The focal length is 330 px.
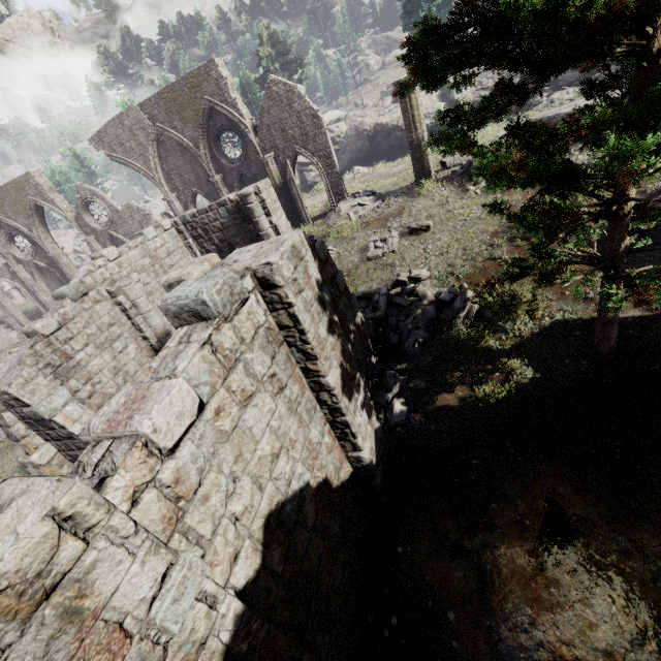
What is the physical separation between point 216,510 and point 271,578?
52.8 inches

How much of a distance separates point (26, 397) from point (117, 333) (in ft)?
13.3

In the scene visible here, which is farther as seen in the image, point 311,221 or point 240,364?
point 311,221

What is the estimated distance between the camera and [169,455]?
2.84 m

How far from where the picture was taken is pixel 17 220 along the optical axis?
24.8 m

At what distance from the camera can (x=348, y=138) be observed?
30.5 meters

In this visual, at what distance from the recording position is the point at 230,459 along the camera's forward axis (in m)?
3.52

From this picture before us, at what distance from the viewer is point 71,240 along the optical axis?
143 feet

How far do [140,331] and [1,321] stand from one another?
34110 mm

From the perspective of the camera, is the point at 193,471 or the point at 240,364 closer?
the point at 193,471

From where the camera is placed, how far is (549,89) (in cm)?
2308

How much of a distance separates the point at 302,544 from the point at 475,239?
11.8 metres

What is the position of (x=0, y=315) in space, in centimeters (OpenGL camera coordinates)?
(-3794, 172, -3800)

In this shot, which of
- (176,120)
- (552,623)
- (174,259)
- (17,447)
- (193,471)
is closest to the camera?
(193,471)

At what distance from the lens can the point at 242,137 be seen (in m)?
19.2

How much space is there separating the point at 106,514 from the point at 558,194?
8.61 m

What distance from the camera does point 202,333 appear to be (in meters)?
3.56

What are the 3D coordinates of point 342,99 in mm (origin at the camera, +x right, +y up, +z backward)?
(2657, 51641, -73938)

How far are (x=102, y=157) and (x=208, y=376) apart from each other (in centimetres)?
8237

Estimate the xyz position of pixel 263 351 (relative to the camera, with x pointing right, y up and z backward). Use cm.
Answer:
(-89, -28, -440)

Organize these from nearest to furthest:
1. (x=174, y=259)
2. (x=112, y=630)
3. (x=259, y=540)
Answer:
(x=112, y=630) → (x=259, y=540) → (x=174, y=259)

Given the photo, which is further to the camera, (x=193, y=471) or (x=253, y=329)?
(x=253, y=329)

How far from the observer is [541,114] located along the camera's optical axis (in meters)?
20.7
